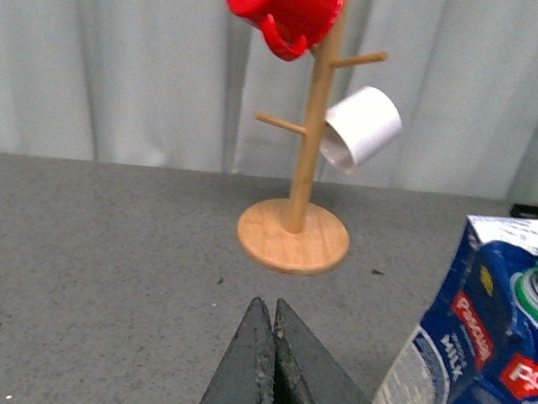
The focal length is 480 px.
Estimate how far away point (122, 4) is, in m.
0.553
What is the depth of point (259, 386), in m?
0.072
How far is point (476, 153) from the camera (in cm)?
63.1
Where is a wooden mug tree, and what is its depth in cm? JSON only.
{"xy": [291, 235], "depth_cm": 54.4}
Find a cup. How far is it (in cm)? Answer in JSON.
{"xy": [365, 120], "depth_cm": 46.8}
